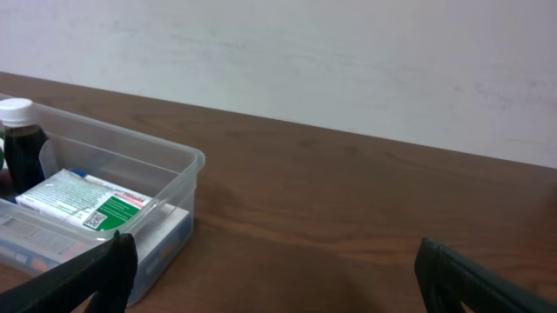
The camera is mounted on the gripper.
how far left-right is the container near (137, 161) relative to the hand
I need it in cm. left by 15.7
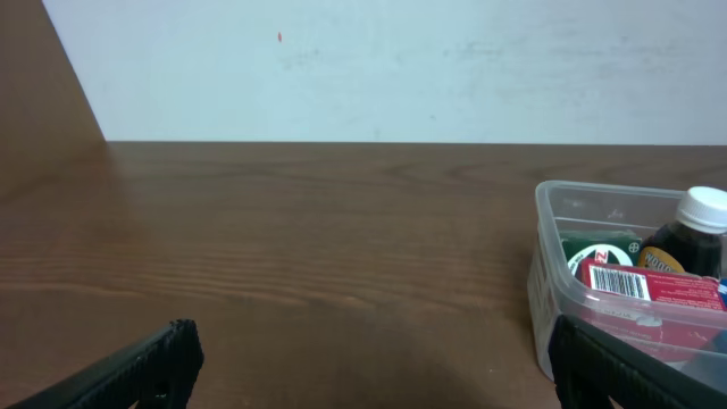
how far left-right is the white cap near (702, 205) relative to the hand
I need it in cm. right by 22.4
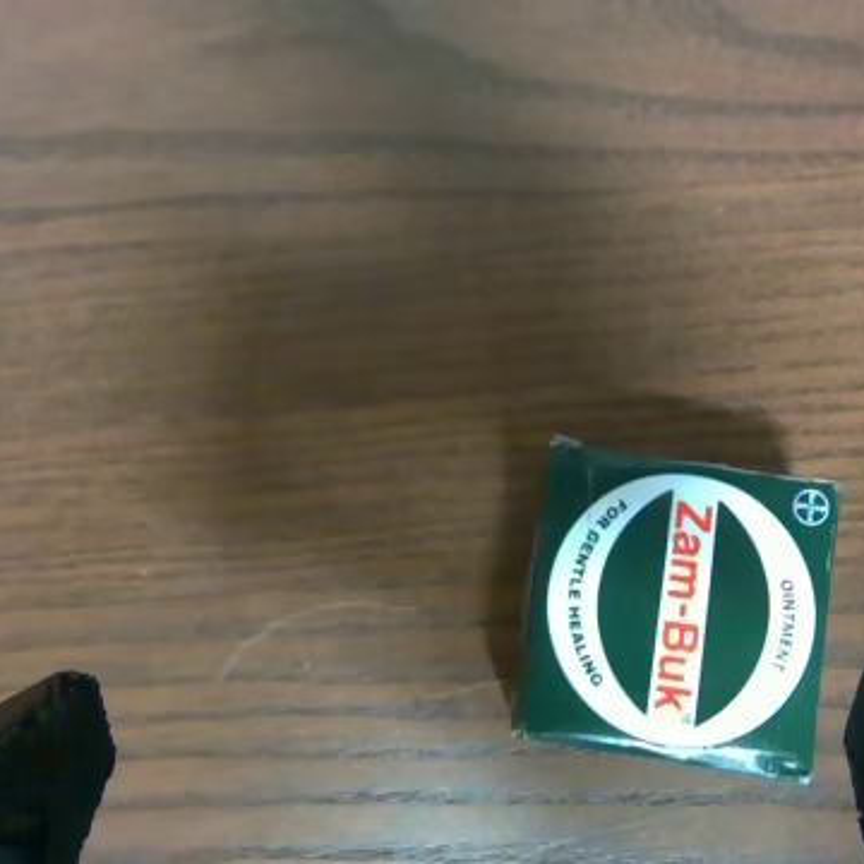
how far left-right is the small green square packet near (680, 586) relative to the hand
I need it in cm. right by 4.7
